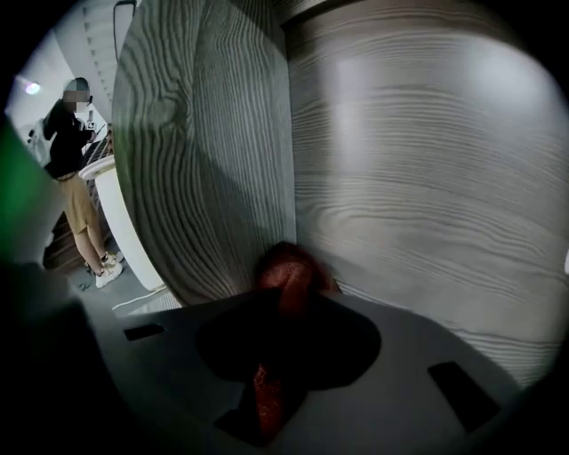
Do you think the spot at [347, 255] or the spot at [222, 273] is closer to the camera? -> the spot at [222, 273]
For this photo, is the spot at [184, 206] or the spot at [312, 205] closer to the camera? -> the spot at [184, 206]
Tell me which of the spot at [243, 259] and the spot at [323, 238] sits nearer to the lens. -> the spot at [243, 259]
